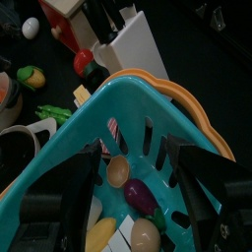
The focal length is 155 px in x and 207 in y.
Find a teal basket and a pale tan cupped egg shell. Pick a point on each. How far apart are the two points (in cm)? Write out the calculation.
Teal basket: pixel (167, 108), depth ≈ 18.7 cm
Pale tan cupped egg shell: pixel (118, 170), depth ≈ 27.3 cm
Difference across the image ≈ 9.7 cm
Depth difference = 27.3 − 18.7 = 8.6 cm
Straight-line distance = √(difference across the image² + depth difference²) = √(9.7² + 8.6²) = 13.0 cm
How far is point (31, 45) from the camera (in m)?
0.486
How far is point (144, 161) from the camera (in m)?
0.290
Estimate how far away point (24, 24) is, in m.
0.480
